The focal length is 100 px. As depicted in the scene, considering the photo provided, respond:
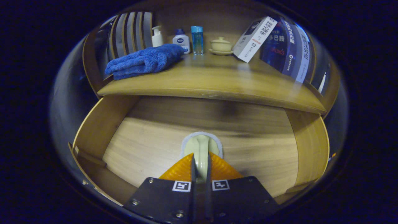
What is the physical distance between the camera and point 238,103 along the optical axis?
266 mm

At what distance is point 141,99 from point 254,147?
365 millimetres

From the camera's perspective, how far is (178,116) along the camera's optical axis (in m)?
0.245

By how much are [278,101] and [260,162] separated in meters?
0.130

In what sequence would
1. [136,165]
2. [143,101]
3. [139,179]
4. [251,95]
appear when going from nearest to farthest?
[251,95]
[139,179]
[136,165]
[143,101]

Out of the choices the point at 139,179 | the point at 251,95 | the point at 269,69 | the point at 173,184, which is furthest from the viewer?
the point at 269,69

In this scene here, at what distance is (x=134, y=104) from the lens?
0.282m

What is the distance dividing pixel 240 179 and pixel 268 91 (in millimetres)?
128

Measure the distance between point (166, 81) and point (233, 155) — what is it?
184 millimetres

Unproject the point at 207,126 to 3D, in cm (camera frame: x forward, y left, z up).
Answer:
(22.1, -1.2, -2.6)

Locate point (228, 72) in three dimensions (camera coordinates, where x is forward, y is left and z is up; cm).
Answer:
(15.7, -4.6, 8.7)

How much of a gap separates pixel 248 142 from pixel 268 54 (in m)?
0.341

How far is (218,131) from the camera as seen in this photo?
0.211 metres

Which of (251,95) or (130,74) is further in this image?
(130,74)

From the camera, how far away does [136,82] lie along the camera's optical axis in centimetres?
14.6

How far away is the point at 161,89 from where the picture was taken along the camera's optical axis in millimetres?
122

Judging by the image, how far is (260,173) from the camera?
0.133 metres

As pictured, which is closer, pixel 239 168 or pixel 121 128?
pixel 239 168

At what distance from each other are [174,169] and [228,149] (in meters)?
0.115

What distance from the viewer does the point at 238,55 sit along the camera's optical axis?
21.5 cm

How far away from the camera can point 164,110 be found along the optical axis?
26.0 cm

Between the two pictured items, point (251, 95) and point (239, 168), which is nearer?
point (251, 95)

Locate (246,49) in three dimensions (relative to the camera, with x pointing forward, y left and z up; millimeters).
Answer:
(188, -116, 197)
